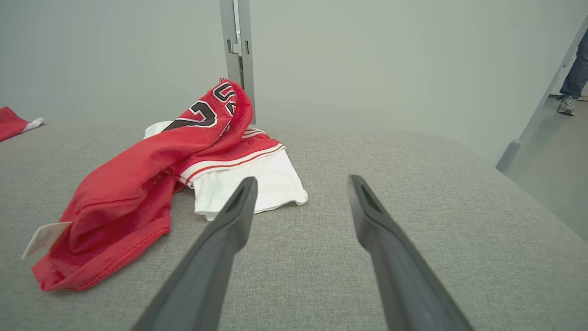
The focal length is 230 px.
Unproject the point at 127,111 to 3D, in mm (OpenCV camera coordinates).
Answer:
(-573, -184, 778)

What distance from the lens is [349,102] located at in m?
0.746

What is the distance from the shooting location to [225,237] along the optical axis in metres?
0.074

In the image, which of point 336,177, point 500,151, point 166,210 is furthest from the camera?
point 500,151

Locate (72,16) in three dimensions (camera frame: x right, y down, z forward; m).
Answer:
(-0.642, -0.429, 0.622)

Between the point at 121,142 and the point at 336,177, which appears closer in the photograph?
the point at 336,177

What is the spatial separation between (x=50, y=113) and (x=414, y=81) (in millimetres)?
1279

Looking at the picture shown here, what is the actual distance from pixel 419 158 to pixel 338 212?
21.0 cm

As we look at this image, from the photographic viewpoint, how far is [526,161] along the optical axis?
2.742 feet

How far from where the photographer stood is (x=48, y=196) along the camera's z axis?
260 mm

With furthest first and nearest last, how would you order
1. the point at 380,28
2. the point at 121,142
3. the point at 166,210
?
the point at 380,28 → the point at 121,142 → the point at 166,210

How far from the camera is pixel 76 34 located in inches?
25.56

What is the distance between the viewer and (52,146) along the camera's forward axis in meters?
0.362

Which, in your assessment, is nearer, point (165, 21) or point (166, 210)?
point (166, 210)

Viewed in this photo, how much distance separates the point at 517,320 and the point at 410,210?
0.127 meters

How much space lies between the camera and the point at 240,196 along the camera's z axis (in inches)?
3.72

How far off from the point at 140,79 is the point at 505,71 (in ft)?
3.792

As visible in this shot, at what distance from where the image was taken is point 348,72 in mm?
696

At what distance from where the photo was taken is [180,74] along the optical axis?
70.9cm

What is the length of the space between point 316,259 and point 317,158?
0.173 metres

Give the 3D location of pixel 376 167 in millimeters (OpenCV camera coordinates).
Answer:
(126, 6, 341)

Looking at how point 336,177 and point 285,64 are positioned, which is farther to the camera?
point 285,64

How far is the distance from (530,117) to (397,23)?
0.599m
